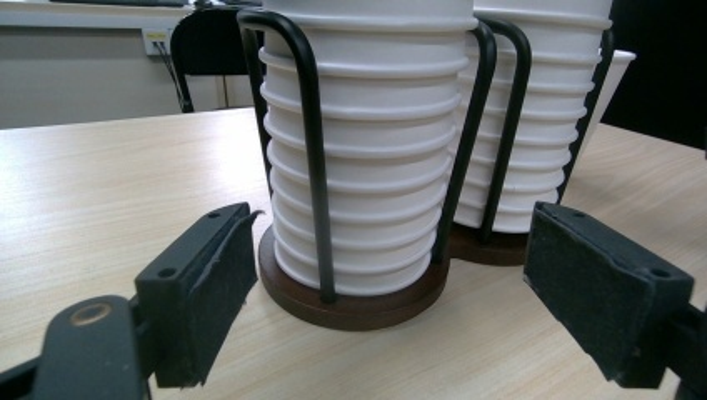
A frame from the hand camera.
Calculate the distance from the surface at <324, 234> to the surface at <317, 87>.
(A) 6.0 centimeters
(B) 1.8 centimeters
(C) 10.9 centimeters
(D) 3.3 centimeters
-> (A) 6.0 centimeters
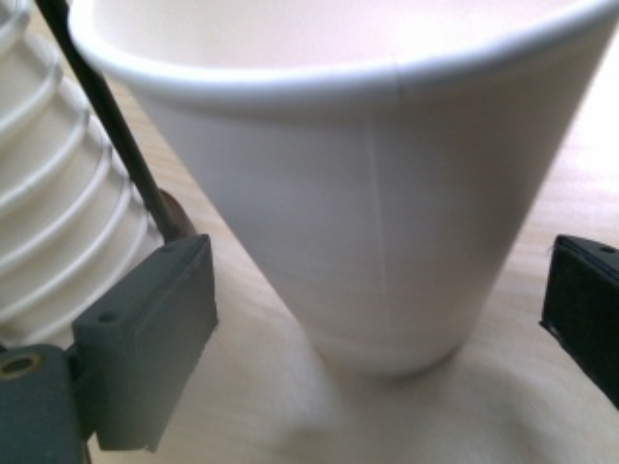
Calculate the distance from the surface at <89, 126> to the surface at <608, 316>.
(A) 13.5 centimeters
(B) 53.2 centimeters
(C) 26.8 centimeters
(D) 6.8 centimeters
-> (A) 13.5 centimeters
